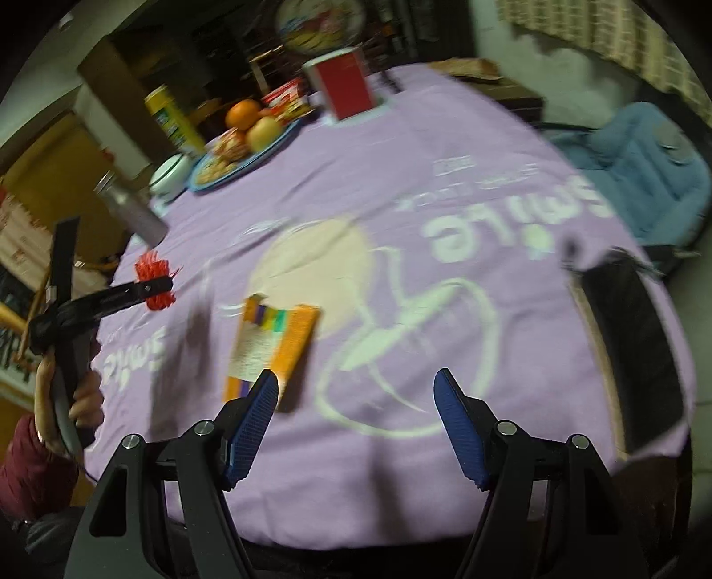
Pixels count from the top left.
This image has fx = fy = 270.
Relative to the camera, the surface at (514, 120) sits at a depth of 12 in.
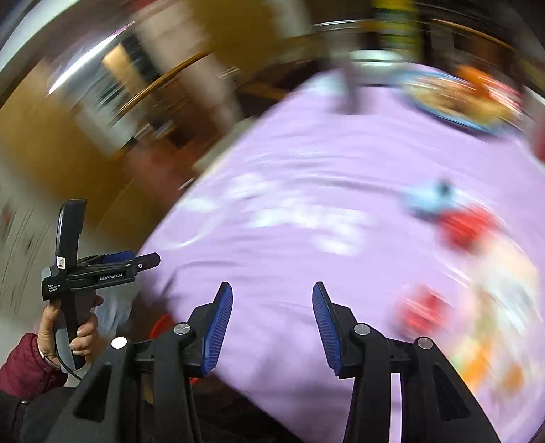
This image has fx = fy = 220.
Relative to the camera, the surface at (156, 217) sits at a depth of 64 in.
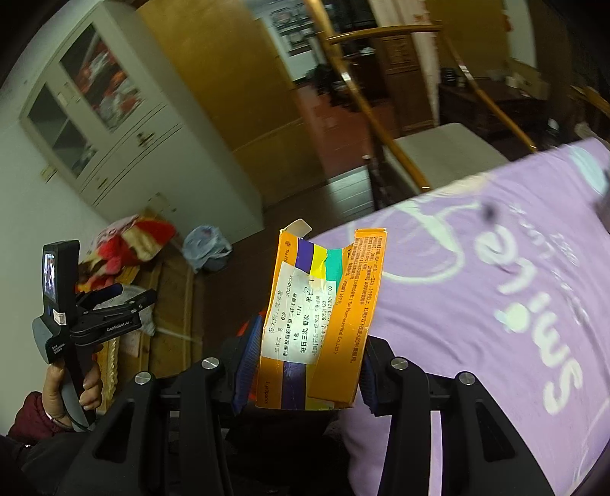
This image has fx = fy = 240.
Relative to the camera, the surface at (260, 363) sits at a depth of 4 in.
